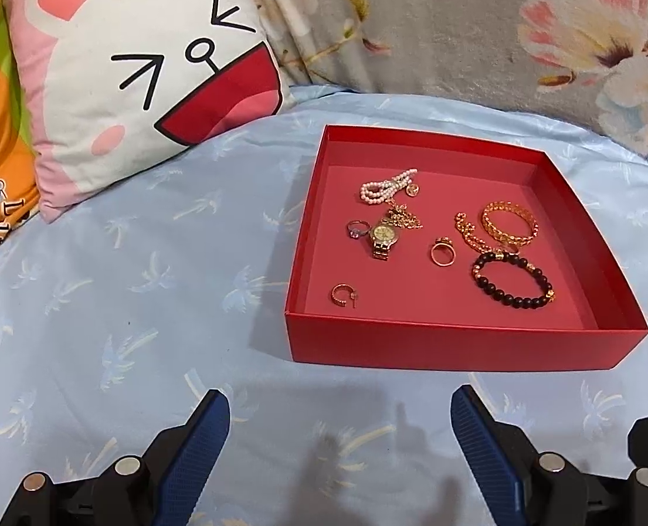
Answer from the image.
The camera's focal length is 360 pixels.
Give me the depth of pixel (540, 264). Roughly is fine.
28 cm

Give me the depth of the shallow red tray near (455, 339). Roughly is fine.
18 cm

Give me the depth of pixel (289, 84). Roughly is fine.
55 cm

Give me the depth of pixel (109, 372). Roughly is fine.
20 cm

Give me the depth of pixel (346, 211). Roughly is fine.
32 cm

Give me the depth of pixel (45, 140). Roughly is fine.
30 cm

